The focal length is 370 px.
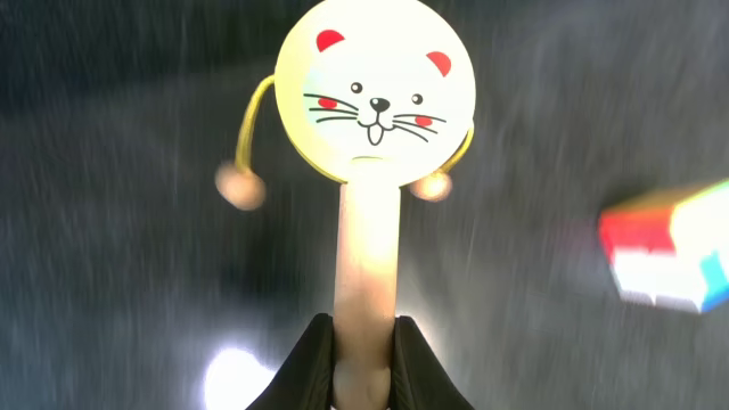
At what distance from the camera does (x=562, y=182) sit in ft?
0.81

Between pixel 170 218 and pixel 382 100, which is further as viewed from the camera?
pixel 170 218

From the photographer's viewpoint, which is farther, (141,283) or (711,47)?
(711,47)

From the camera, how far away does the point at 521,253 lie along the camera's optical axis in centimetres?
23.5

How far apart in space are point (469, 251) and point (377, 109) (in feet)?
0.54

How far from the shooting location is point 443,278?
22.2 centimetres

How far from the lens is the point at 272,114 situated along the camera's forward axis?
0.21 m

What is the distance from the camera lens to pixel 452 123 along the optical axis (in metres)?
0.09

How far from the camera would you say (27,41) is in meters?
0.19

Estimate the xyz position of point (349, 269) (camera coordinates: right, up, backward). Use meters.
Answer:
(-0.003, -0.014, -0.087)

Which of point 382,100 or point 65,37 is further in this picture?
point 65,37

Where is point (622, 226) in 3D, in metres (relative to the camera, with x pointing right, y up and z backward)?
(0.163, -0.011, -0.232)

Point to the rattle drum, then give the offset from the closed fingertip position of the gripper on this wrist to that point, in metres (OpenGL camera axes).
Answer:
(376, 96), offset (0.003, 0.056, 0.015)

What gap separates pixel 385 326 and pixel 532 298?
18.1 centimetres

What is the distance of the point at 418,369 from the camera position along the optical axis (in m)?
0.07

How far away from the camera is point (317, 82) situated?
84 millimetres

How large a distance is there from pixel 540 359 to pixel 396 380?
195 mm
